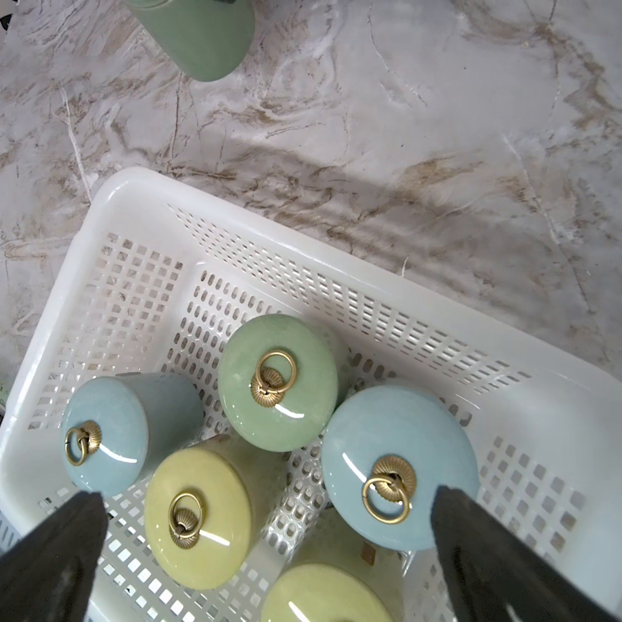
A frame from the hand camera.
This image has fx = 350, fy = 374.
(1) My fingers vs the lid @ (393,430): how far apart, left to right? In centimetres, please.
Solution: Right: 6.4 centimetres
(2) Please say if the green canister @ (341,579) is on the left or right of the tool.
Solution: Right
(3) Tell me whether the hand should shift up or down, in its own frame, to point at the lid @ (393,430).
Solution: Down
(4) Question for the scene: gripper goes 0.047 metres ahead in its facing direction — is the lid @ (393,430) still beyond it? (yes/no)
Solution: Yes
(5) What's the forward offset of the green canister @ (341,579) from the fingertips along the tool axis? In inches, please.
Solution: 1.9 inches
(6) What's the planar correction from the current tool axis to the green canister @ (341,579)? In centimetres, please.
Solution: Right: 3.8 centimetres, then down: 12.2 centimetres
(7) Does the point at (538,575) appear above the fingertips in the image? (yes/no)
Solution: No
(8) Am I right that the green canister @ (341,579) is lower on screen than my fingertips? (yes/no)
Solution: Yes
